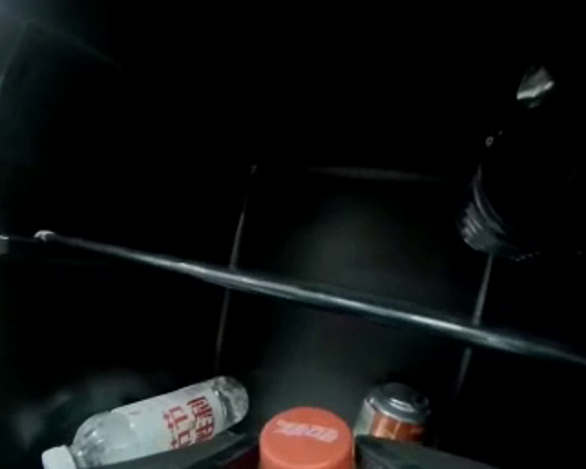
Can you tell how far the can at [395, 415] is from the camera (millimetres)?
188 mm
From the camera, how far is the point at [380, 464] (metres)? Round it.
0.06 m
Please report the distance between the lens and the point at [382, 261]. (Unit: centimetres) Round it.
26 cm
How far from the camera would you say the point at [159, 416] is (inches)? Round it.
8 in
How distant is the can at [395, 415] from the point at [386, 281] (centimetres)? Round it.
12 cm
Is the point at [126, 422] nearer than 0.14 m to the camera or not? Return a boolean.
False
